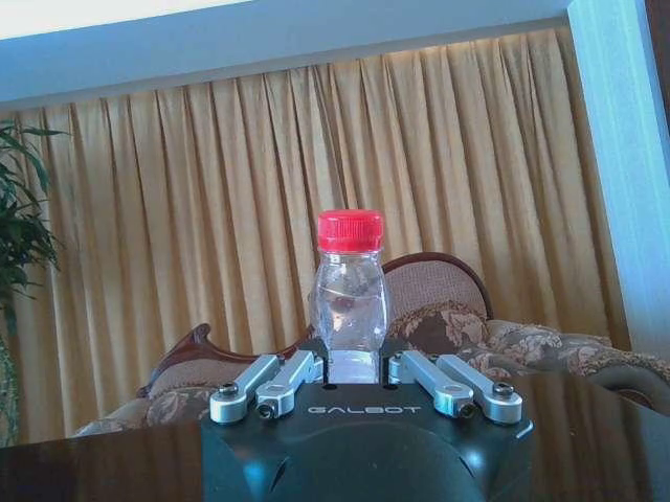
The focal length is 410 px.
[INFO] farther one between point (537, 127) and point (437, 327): point (537, 127)
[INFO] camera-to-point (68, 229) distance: 2.5 meters
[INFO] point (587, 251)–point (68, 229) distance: 3.2 meters
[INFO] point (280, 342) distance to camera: 2.5 meters
